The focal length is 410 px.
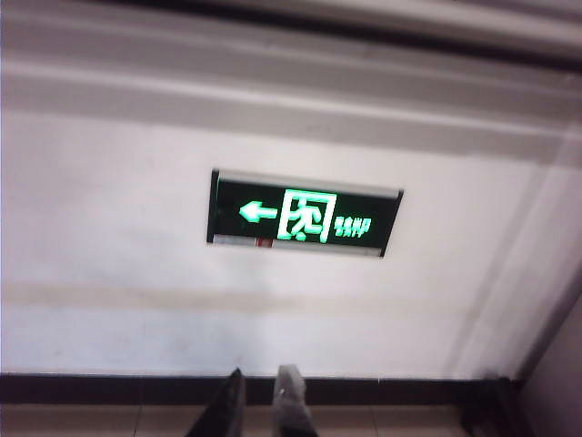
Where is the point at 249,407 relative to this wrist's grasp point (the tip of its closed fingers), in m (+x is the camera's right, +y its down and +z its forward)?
(-0.112, 0.456, 0.982)

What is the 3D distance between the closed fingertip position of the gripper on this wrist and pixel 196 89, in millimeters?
666

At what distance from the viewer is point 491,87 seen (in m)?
0.75

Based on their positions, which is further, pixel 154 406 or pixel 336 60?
pixel 154 406

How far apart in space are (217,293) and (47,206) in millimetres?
370

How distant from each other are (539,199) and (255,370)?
766mm

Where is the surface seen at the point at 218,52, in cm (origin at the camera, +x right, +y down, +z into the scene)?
(-12.5, -26.5, 66.9)

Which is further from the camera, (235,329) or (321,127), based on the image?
(235,329)

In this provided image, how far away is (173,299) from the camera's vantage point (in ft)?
2.96

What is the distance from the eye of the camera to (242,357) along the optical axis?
1017 millimetres

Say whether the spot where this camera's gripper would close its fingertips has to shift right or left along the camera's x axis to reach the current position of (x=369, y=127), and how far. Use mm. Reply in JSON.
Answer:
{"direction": "right", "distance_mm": 144}

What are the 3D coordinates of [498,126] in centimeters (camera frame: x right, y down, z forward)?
(38.2, -17.2, 78.5)

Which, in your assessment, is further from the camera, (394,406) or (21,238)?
(394,406)

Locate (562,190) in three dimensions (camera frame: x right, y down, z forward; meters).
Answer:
(0.557, -0.055, 0.870)

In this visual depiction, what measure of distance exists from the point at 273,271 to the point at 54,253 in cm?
43.5

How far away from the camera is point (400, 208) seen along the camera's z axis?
0.85m

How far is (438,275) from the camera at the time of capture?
0.95 metres

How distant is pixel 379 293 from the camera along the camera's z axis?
0.96 meters

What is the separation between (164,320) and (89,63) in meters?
0.55

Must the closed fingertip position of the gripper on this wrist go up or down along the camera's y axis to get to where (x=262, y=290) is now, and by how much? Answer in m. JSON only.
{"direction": "down", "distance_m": 0.127}

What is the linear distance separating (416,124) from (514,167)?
9.21 inches

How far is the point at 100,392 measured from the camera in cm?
101.1

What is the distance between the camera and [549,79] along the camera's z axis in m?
0.75

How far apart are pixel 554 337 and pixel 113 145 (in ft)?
3.75

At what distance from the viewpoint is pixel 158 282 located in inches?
34.56

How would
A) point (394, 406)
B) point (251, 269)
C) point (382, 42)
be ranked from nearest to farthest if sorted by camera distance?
1. point (382, 42)
2. point (251, 269)
3. point (394, 406)

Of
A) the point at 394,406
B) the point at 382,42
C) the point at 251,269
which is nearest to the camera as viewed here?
the point at 382,42
